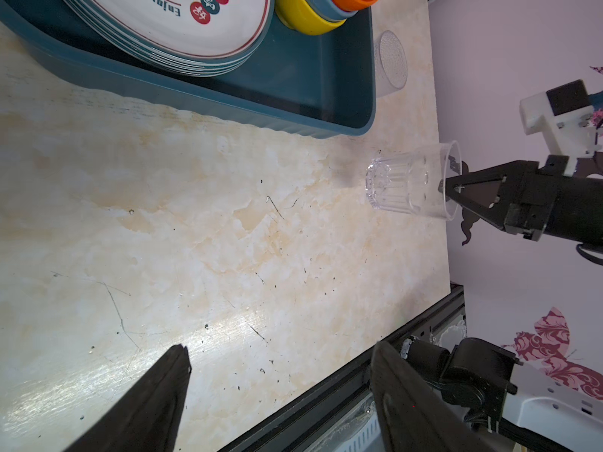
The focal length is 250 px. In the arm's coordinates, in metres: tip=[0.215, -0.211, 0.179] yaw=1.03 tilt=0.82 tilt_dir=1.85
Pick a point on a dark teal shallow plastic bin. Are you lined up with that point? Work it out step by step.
Dark teal shallow plastic bin: at (302, 87)
Where the gripper would land, going straight down: (163, 291)
Gap right in the picture ~ 0.165 m
Gap up in the picture ~ 0.236 m
Picture right, in the arm's axes = (cos(yaw), sin(yaw)) = (cos(1.03), sin(1.03)) = (0.515, 0.857)
Picture up, in the arm's axes = (-sin(yaw), cos(yaw)) = (-0.857, 0.515)
Move = gap right * picture right + gap up * picture up = 0.165 * (0.515, 0.857) + 0.236 * (-0.857, 0.515) = (-0.117, 0.263) m
Target = tip + move = (0.215, -0.211) + (-0.117, 0.263) = (0.098, 0.052) m
Distance to move = sqrt((-0.117)**2 + 0.263**2) = 0.288 m
Lined up (within 0.02 m)? 0.288 >= 0.02, so no
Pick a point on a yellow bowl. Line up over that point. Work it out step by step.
Yellow bowl: at (309, 22)
Where the gripper would land, going straight down: (163, 291)
Gap right in the picture ~ 0.134 m
Gap up in the picture ~ 0.274 m
Picture right, in the arm's axes = (cos(yaw), sin(yaw)) = (cos(1.03), sin(1.03)) = (0.515, 0.857)
Picture up, in the arm's axes = (-sin(yaw), cos(yaw)) = (-0.857, 0.515)
Move = gap right * picture right + gap up * picture up = 0.134 * (0.515, 0.857) + 0.274 * (-0.857, 0.515) = (-0.166, 0.256) m
Target = tip + move = (0.215, -0.211) + (-0.166, 0.256) = (0.049, 0.045) m
Distance to move = sqrt((-0.166)**2 + 0.256**2) = 0.305 m
Lined up before moving (within 0.02 m)? 0.305 >= 0.02, so no
